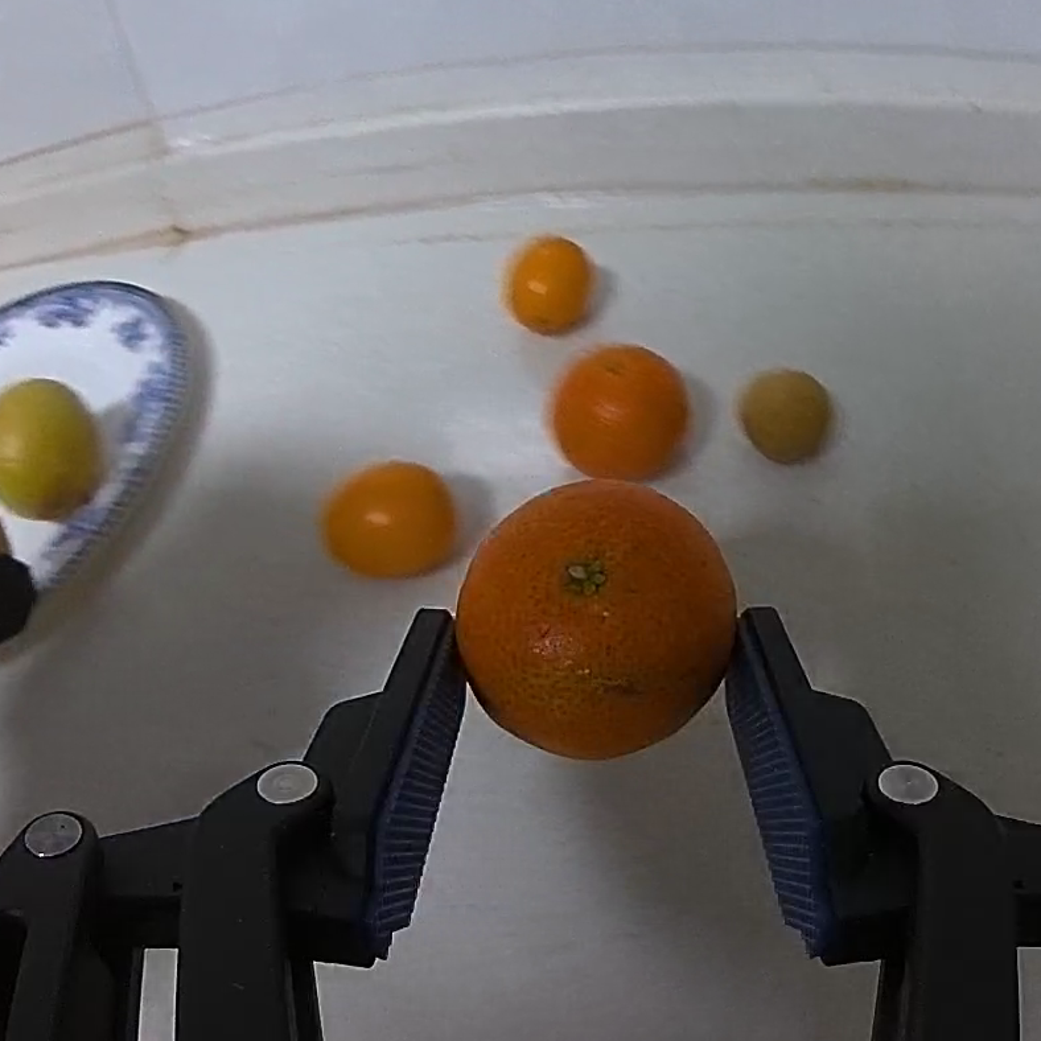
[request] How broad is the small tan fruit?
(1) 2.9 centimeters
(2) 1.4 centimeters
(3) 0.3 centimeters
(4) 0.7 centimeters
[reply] (1) 2.9 centimeters
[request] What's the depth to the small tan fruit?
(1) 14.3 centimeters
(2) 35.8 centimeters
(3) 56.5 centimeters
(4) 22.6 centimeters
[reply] (4) 22.6 centimeters
